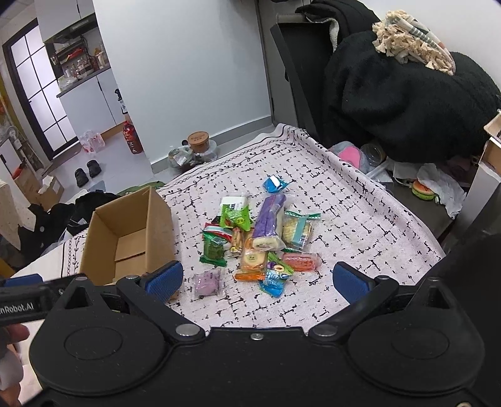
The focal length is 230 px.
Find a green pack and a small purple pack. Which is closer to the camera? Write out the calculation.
Green pack: pixel (214, 249), depth: about 37.4 cm
Small purple pack: pixel (207, 282), depth: about 34.0 cm
Compare the depths: 34.0 < 37.4
Closer: small purple pack
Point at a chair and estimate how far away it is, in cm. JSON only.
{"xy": [391, 94], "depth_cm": 36.1}
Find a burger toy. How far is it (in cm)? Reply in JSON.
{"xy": [424, 189], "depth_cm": 41.3}
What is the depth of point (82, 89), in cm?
166.9
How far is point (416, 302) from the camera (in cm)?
6.2
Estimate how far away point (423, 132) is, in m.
0.342
